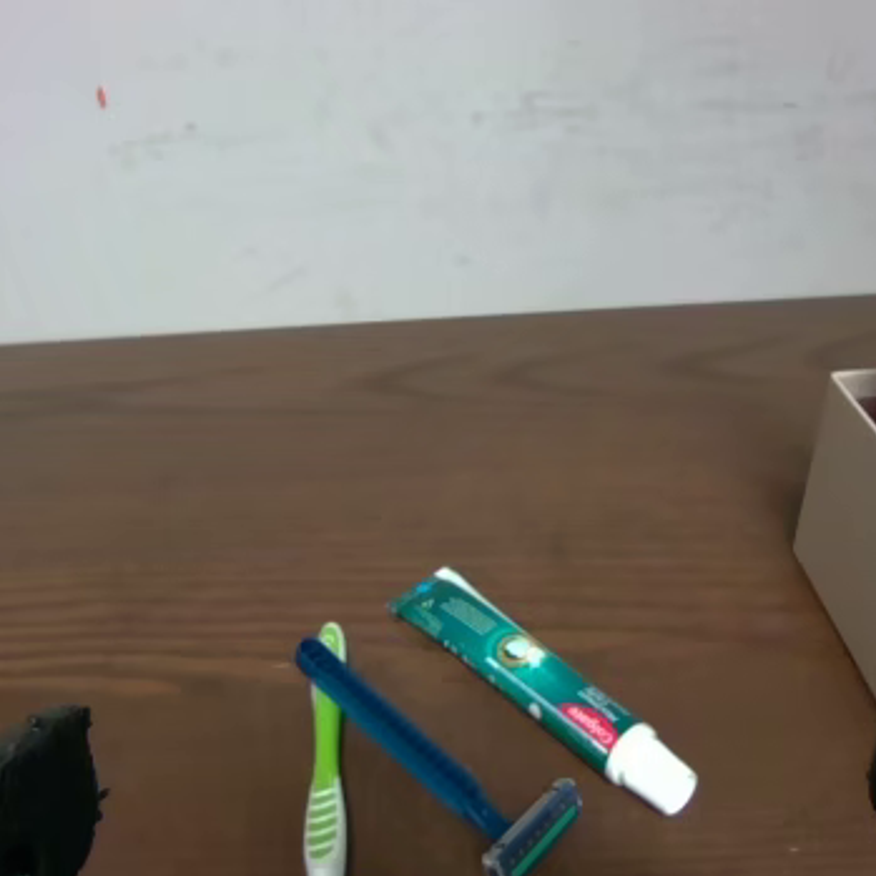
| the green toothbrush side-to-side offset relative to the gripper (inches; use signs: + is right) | -1.7 |
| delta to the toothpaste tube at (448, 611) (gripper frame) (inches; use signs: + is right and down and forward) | (-0.3, 5.1, 7.8) |
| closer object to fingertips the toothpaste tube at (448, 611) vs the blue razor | blue razor |
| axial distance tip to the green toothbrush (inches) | 4.3 |
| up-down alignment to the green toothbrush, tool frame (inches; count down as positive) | 5.5 |
